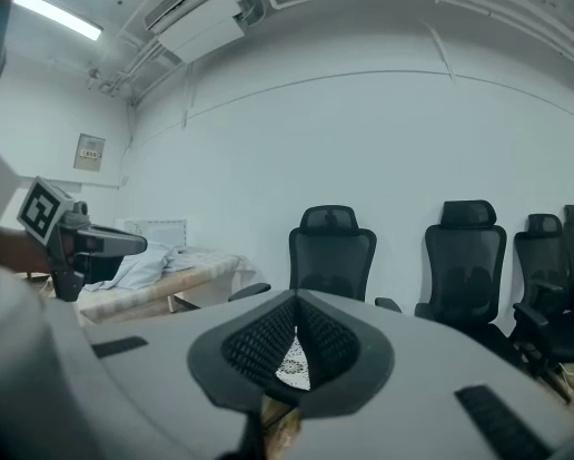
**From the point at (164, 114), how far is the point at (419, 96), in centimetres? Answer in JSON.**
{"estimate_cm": 295.4}

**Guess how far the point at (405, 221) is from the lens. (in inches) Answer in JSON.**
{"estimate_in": 34.3}

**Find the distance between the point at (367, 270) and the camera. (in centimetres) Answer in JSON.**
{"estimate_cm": 84.4}

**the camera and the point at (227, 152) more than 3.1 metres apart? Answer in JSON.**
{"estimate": false}

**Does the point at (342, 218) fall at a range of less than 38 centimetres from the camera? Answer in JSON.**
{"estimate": false}

